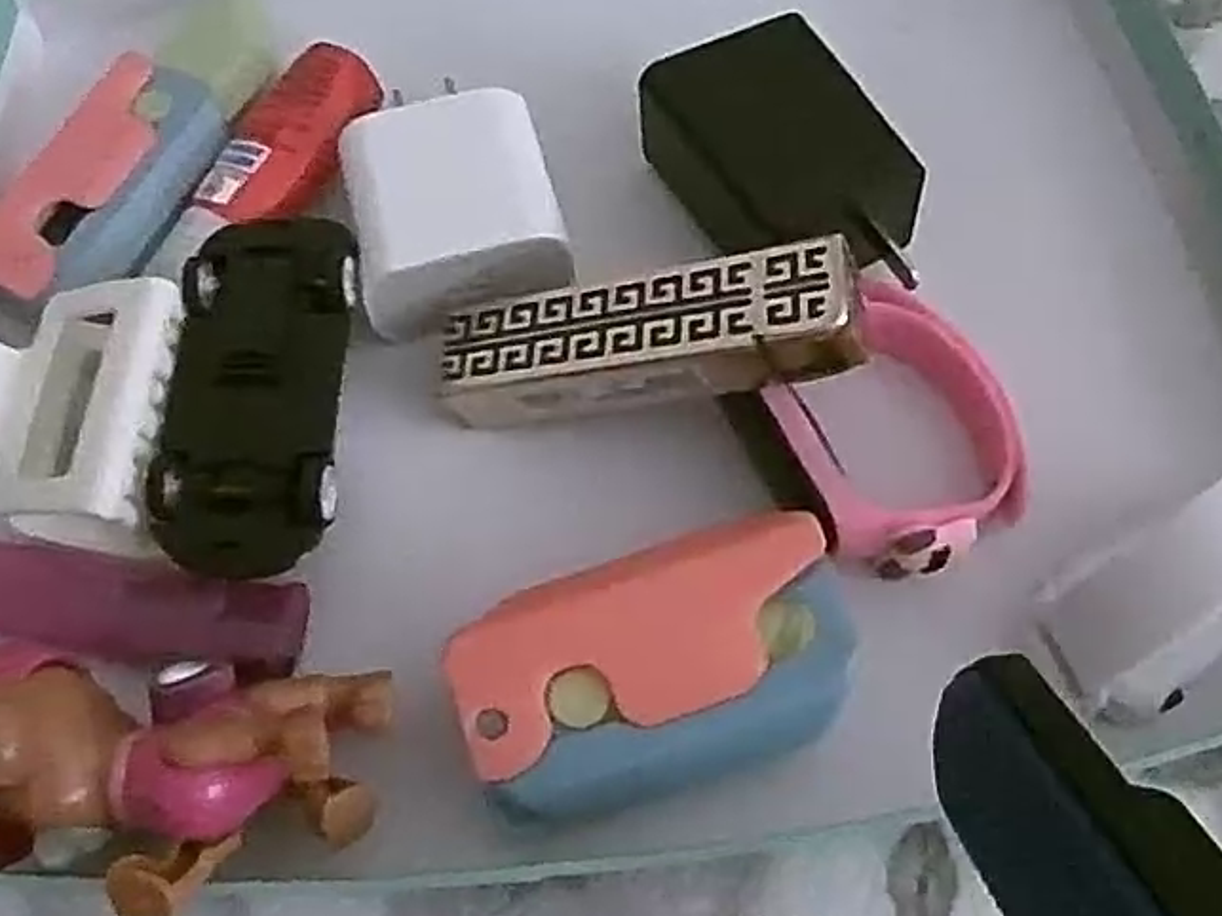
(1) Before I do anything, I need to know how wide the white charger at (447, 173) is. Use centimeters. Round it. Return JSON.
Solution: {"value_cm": 4}
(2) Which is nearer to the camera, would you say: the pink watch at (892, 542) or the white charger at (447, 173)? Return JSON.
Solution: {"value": "pink watch"}
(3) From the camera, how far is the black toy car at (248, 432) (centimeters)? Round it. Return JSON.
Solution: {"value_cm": 22}
